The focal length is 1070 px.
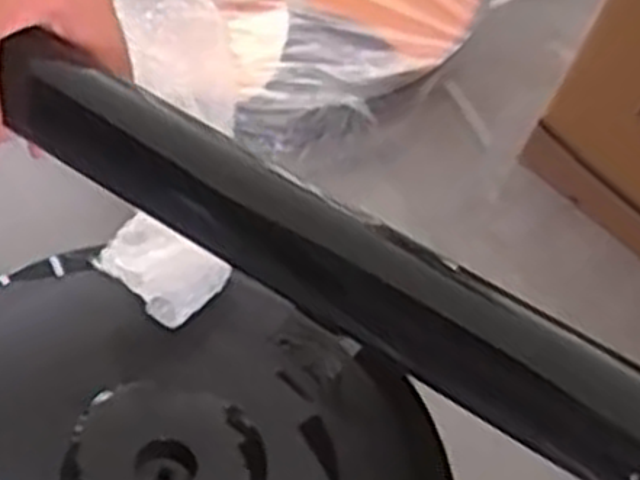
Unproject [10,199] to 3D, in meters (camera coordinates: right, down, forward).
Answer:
(-0.233, -0.031, 0.787)

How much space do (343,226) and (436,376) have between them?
0.06 meters

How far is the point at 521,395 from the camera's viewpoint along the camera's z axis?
33.3 cm

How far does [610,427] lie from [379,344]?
2.82 inches

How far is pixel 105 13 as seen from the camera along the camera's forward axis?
0.39m

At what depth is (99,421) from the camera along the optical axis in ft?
2.44

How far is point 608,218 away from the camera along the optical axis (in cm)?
90.9

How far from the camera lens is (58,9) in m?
0.37

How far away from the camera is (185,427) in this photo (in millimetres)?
735

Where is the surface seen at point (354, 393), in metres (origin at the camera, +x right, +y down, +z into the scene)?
(0.023, 0.105, 0.736)

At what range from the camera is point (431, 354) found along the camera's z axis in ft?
1.12

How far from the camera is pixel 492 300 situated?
13.16 inches

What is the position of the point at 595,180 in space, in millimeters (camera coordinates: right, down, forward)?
(217, -46, 903)

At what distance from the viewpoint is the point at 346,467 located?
707 millimetres

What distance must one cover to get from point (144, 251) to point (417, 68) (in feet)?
0.97
